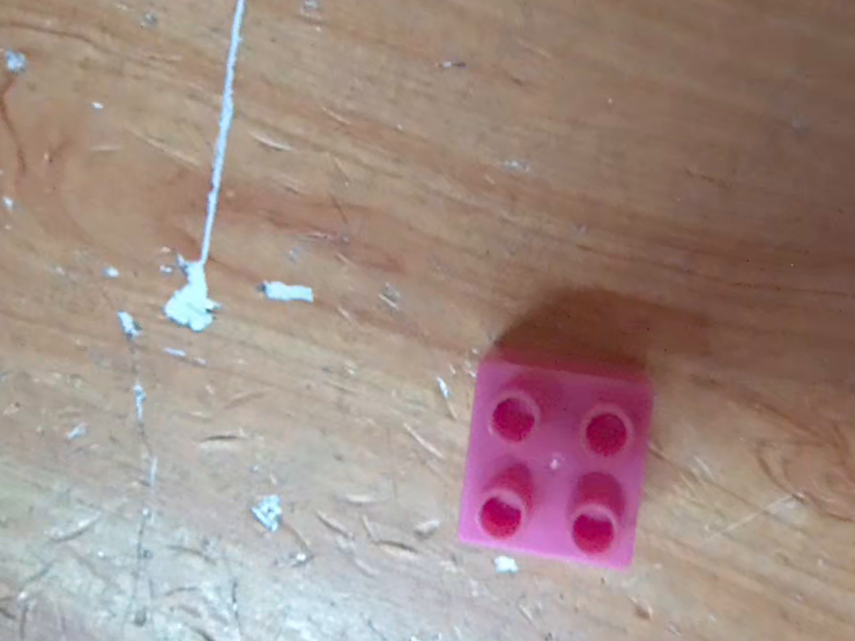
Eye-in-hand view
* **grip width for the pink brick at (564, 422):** 3.1 centimeters.
